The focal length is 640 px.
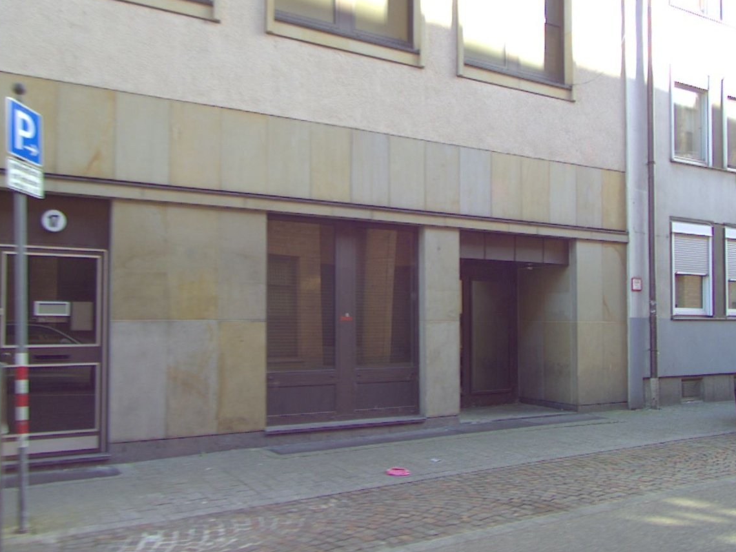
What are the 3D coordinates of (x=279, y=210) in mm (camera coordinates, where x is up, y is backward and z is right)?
(793, -7892, -1118)

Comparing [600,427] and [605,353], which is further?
[605,353]

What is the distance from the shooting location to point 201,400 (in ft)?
23.3

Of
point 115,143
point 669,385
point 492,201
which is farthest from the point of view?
point 669,385

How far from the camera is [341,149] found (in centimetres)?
830

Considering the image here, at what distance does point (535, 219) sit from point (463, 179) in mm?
1492

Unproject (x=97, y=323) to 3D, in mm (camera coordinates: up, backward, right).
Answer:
(-495, -6677, -2972)

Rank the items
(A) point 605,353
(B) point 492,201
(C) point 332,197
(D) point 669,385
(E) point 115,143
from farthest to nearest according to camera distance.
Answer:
1. (D) point 669,385
2. (A) point 605,353
3. (B) point 492,201
4. (C) point 332,197
5. (E) point 115,143

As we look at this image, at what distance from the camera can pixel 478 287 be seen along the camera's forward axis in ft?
40.2

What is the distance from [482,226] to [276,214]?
3387mm

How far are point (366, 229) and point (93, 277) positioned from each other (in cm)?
387

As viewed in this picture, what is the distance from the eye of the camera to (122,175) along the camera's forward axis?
6.72 meters

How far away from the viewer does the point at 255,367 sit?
747 centimetres

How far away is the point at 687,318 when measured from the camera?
1222cm

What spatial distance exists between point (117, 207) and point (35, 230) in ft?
2.88

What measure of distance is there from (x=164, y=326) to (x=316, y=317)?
2.25 m

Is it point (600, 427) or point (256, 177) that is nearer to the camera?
point (256, 177)

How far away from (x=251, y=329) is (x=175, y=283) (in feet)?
3.49

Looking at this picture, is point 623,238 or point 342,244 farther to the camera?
point 623,238

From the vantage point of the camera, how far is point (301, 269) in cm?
842

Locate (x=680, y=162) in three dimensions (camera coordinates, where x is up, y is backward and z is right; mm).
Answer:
(1968, -12312, 5602)

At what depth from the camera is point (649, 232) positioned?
1150cm

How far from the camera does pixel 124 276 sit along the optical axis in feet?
21.9
